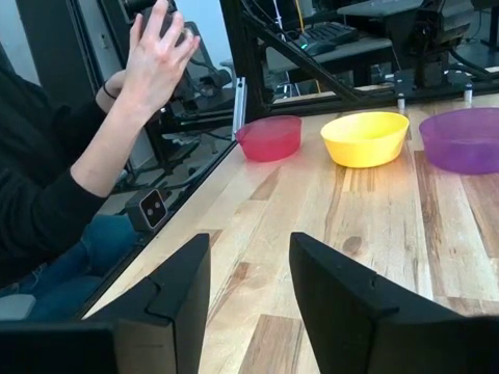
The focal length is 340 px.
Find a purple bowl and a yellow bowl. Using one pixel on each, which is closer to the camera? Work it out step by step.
Purple bowl: pixel (467, 149), depth ≈ 38.6 cm
Yellow bowl: pixel (358, 154), depth ≈ 46.4 cm
Compare the depths: 38.6 < 46.4
Answer: purple bowl
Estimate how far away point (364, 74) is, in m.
1.075
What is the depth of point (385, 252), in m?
0.323
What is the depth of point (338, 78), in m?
0.731
